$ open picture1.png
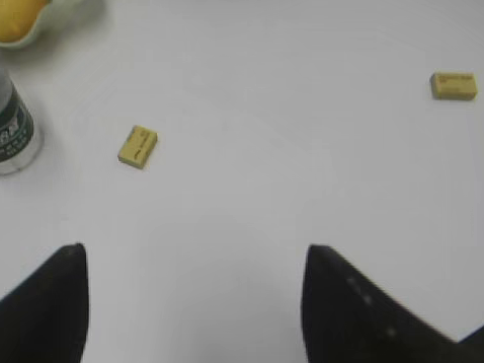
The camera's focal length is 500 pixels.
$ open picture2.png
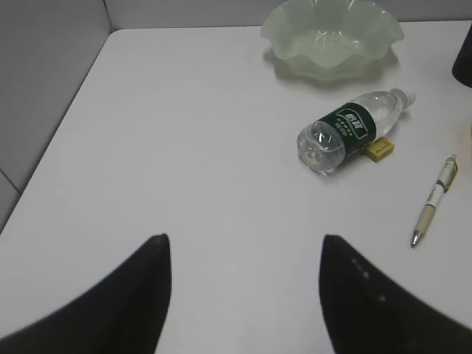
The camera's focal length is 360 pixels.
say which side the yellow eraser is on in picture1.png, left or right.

left

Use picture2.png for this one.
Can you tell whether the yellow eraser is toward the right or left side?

right

